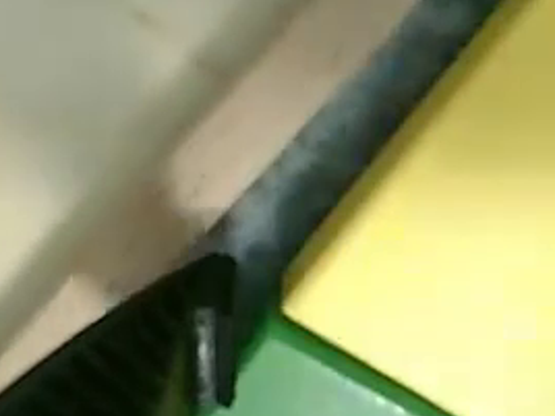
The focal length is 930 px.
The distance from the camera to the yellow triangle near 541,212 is 4.4 inches.
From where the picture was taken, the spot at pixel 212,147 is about 4.3 inches away.
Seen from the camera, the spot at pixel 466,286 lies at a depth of 4.6 inches.
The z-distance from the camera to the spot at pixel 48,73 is 4.4 inches.
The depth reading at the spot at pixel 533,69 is 4.1 inches.
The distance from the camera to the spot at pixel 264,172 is 4.7 inches.
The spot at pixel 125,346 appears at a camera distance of 4.1 inches.
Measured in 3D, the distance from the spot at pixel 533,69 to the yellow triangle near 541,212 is 0.7 inches.
